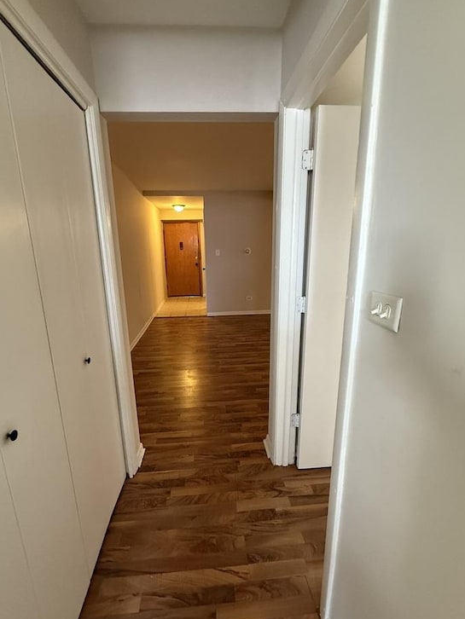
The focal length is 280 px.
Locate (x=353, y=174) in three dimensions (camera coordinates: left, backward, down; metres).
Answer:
(-0.63, -1.51, -0.70)

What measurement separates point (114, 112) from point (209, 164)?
2455 mm

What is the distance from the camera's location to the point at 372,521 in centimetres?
76

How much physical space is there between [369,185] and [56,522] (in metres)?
1.45

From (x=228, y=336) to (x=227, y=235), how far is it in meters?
2.14

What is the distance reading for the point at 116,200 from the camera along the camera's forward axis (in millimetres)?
3566

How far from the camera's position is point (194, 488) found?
168 cm

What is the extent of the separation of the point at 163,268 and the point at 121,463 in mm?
6606

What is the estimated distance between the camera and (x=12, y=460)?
2.44ft

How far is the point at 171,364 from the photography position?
352 cm

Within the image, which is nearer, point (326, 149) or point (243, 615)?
point (243, 615)

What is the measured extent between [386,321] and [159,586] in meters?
1.45

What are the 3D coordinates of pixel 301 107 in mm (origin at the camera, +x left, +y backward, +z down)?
(-342, -1460, -1006)

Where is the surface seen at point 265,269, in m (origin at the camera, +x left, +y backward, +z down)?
(-0.66, -5.78, -0.80)

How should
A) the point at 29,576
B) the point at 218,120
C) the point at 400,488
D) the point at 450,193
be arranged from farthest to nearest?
the point at 218,120 → the point at 29,576 → the point at 400,488 → the point at 450,193

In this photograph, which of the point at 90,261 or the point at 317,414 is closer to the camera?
the point at 90,261

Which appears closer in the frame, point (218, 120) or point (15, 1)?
point (15, 1)

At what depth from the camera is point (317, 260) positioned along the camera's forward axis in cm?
159

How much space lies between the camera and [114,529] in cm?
143

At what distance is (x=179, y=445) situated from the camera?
2059 millimetres

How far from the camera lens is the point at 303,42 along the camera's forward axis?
1210 mm

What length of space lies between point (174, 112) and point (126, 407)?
1.69 metres

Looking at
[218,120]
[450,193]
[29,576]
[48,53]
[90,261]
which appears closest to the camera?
[450,193]
